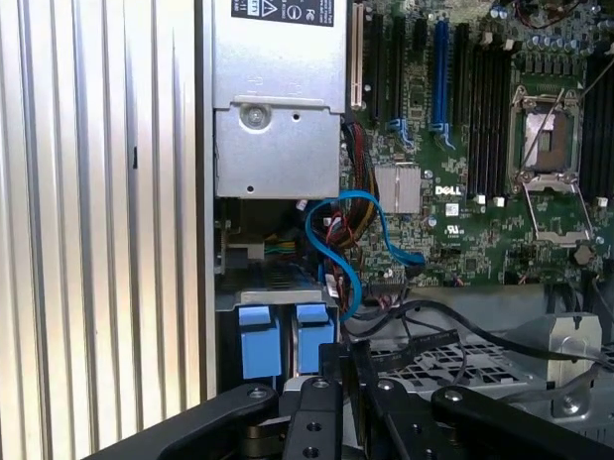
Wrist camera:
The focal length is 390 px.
Please estimate how far the point at (290, 239) lies from the point at (85, 245).
Options: 3.3 inches | 7.0 inches | 10.2 inches | 4.8 inches
7.0 inches

Please tell me the depth of the point at (356, 163) as seen from the camera.
Options: 48.1 inches | 23.2 inches | 11.2 inches | 99.7 inches
11.2 inches

How far does the camera sit from the point at (512, 41)?
Options: 21.1 inches | 49.0 inches | 32.2 inches | 13.8 inches
13.8 inches

Tell me which of the point at (290, 239) and the point at (489, 80) sits nearer to the lens.
Options: the point at (489, 80) | the point at (290, 239)
the point at (290, 239)

Depth of the point at (459, 67) from the viewer?
Options: 27.2 inches | 3.8 inches | 14.1 inches | 7.3 inches
14.1 inches

